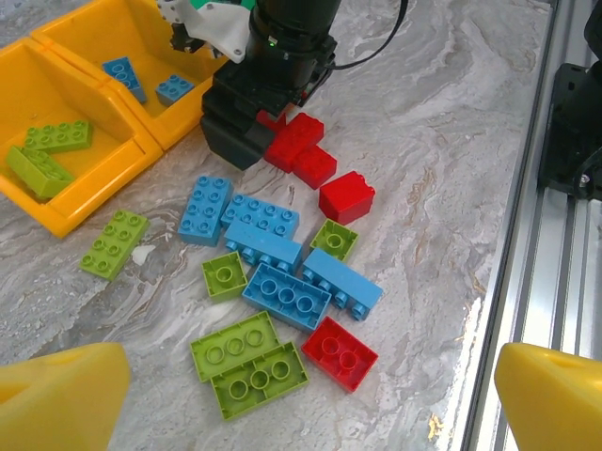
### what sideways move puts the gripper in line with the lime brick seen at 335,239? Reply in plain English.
I need to move sideways to line up with the lime brick seen at 335,239, and the move is 0.022 metres to the right.

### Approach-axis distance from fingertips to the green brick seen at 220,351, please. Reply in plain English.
Along the gripper's pointing direction, the green brick seen at 220,351 lies ahead of the fingertips by 0.144 metres.

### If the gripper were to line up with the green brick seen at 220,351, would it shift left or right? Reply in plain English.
In the photo, the green brick seen at 220,351 is found to the left of the gripper.

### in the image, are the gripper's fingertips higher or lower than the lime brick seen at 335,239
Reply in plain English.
In the image, the gripper's fingertips appear lower than the lime brick seen at 335,239.

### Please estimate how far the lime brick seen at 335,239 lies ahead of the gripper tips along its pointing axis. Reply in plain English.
Looking down the gripper's axis, the fingertips are behind the lime brick seen at 335,239 by 0.215 metres.

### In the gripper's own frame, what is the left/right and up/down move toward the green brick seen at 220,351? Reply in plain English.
To center the green brick seen at 220,351 on the tool axis, the gripper moves 0.068 metres to the left and 0.137 metres down.

